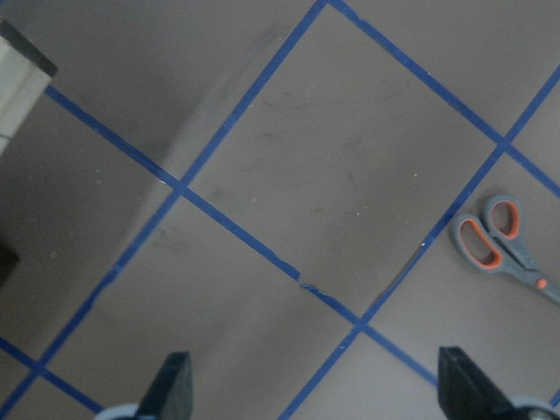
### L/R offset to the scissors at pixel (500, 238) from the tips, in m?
Best guess: 0.213 m right.

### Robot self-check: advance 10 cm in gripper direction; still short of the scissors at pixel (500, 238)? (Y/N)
Y

